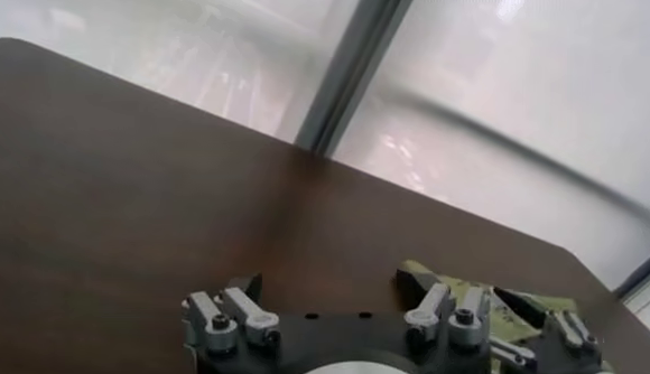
Going by depth from the camera, is the spot at 434,270 the nearer one relative to the spot at 168,195? Return a boolean. -> False
please estimate depth for the spot at 501,177 -> 954 mm
Which lies at the greater depth: the spot at 64,333 or the spot at 630,280? -> The spot at 630,280
Compare the depth of the spot at 184,58 and the spot at 574,251. Which is farther? -> The spot at 574,251
Distance of the spot at 168,195 relative to the spot at 630,280? -> 1365 mm
